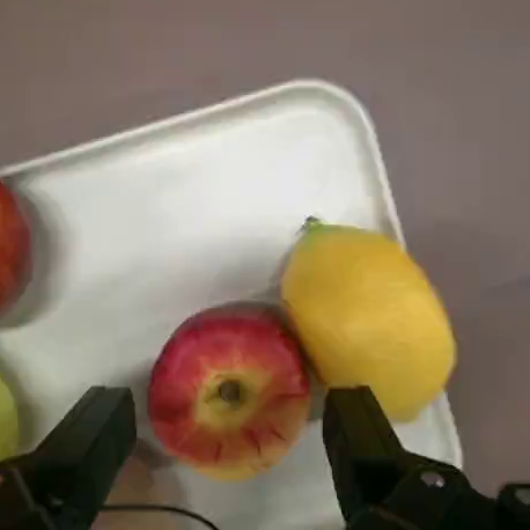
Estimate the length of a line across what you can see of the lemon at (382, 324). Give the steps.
Actual size ~ 7.3 cm
Edges: (285, 273), (454, 362)
Size in pixels = sqrt((454 - 285)**2 + (362 - 273)**2) = 191 px
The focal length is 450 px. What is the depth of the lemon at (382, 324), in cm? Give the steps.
Distance = focal length * actual size / size in pixels = 450 * 7.3 / 191 = 17.2 cm
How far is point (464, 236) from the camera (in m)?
0.222
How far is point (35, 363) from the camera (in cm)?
22.7
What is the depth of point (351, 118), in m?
0.216
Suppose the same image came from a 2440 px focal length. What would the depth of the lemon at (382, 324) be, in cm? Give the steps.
Distance = focal length * actual size / size in pixels = 2440 * 7.3 / 191 = 93.3 cm
